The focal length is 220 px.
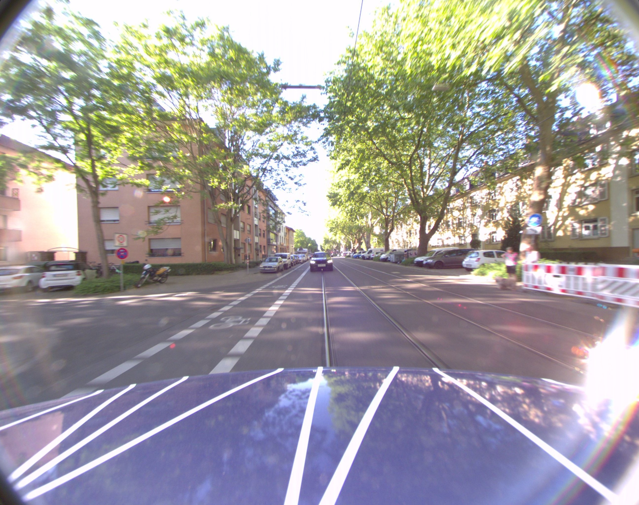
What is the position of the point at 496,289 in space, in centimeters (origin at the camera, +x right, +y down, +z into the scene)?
(697, 138, 891)

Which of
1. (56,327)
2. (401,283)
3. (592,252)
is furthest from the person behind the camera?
(592,252)

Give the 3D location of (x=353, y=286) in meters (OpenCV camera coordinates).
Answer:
(1.59, 1.52, 10.94)

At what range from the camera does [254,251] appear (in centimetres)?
3498

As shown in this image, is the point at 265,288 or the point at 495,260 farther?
the point at 495,260

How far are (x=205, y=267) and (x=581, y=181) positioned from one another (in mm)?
32349

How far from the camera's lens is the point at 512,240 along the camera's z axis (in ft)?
75.0

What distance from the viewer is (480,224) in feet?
105

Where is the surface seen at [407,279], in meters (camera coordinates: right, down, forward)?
(4.92, 1.36, 12.65)

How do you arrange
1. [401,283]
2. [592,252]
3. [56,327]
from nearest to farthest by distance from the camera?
[56,327] < [401,283] < [592,252]

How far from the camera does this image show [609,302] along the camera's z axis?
560 cm

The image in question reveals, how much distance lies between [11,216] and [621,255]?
51.0 metres

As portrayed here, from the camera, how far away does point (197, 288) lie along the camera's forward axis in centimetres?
1187

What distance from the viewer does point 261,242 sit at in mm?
39803

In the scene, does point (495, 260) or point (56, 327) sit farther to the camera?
point (495, 260)

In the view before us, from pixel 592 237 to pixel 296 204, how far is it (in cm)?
2567

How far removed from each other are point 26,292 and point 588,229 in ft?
132

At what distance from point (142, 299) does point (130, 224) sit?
47.6ft

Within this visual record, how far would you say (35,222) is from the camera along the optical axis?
22.1m

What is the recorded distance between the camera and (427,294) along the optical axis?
818 cm

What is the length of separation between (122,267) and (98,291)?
790 centimetres

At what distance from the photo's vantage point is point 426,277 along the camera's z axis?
13784mm

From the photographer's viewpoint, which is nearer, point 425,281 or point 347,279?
point 425,281
